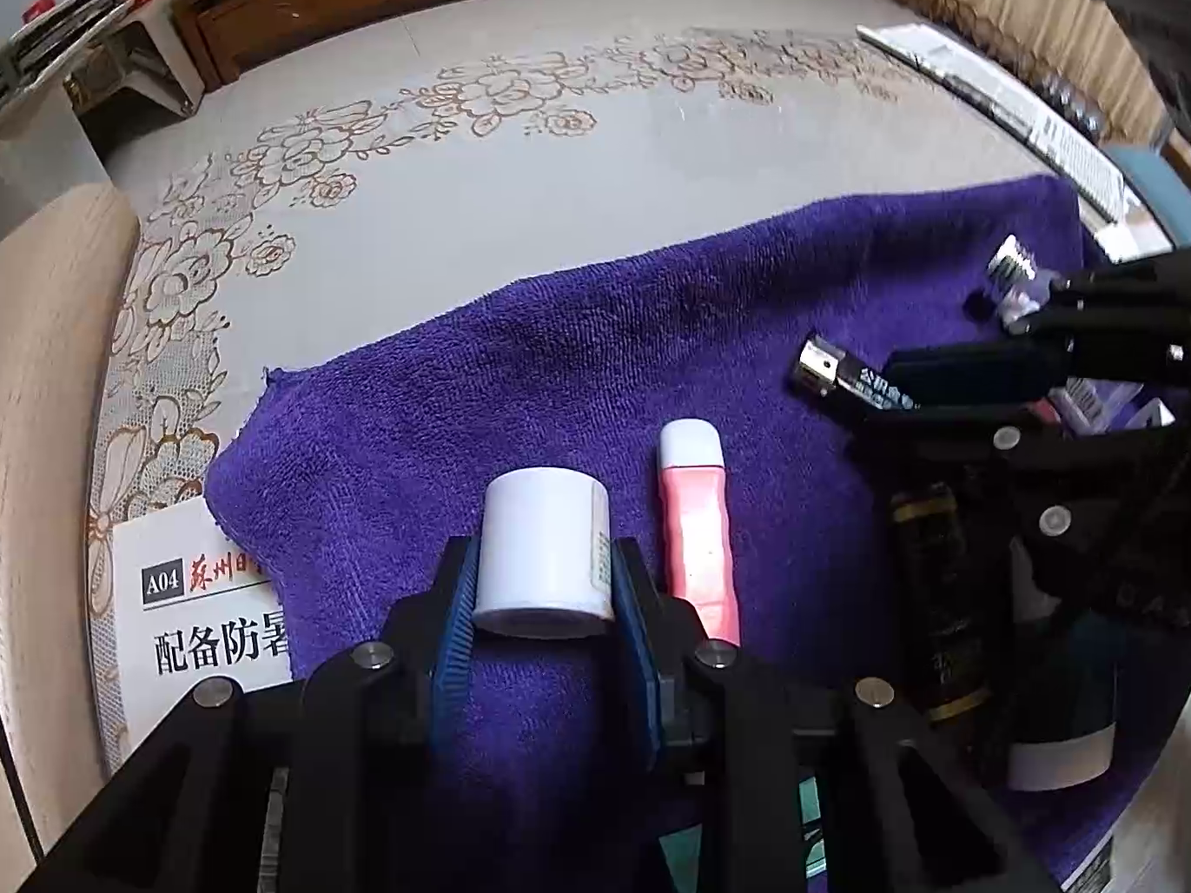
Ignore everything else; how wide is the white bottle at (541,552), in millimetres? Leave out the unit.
28
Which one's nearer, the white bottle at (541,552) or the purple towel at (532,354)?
white bottle
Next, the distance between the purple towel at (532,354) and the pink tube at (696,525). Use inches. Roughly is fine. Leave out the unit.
2
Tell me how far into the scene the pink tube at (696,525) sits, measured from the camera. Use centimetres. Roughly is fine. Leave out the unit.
12
